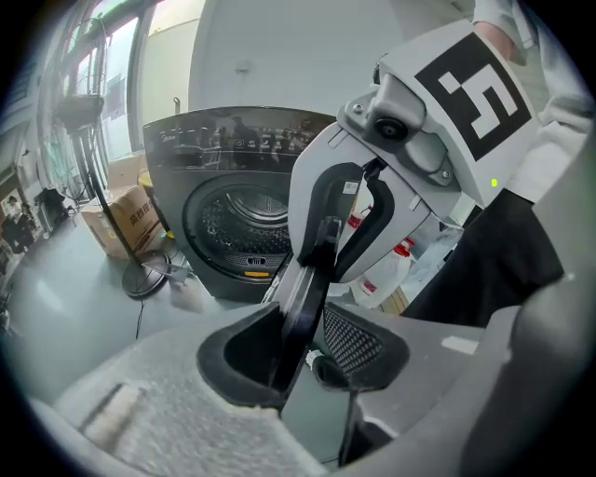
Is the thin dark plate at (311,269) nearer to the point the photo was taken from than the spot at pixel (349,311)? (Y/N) N
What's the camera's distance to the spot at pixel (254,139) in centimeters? 25.1 centimeters
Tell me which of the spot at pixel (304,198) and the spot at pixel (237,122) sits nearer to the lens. the spot at pixel (304,198)
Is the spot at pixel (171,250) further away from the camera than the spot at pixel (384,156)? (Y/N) Y
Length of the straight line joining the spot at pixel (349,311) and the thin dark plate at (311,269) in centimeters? 4.6 centimeters
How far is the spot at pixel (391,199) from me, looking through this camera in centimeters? 8.7 centimeters
